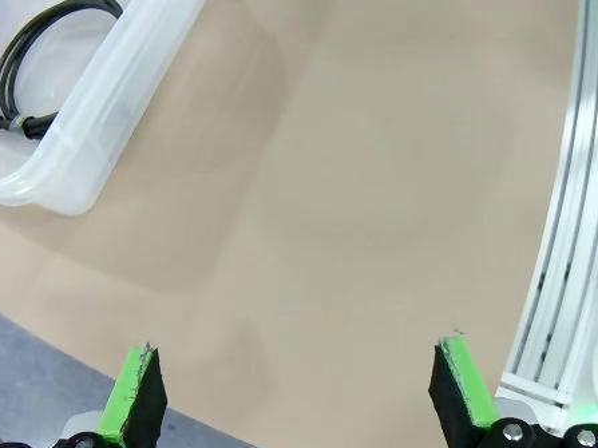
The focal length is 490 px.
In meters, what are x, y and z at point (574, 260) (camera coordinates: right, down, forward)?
(0.323, 0.041, 0.505)

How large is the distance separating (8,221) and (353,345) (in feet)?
0.995

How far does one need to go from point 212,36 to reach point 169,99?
2.86 inches

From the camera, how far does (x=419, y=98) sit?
393mm

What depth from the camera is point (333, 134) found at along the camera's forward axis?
383 millimetres

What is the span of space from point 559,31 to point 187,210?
0.401m

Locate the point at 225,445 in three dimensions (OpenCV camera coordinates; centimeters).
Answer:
(-18.0, 54.3, 109.4)

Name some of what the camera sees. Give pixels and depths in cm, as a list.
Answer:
- bin [159, 50]: 35.9 cm

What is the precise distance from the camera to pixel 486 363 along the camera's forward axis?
13.16 inches

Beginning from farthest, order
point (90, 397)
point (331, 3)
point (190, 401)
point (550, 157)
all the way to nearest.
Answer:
point (90, 397) > point (331, 3) > point (550, 157) > point (190, 401)

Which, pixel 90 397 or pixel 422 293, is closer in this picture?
pixel 422 293

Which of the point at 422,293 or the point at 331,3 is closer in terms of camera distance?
the point at 422,293

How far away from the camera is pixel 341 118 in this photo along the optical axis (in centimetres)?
38.7

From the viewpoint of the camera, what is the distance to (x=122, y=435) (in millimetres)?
98

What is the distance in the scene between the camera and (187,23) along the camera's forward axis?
395mm

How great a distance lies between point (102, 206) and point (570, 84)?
435 millimetres

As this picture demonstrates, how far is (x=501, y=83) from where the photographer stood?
399 mm

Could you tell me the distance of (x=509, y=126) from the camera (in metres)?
0.387
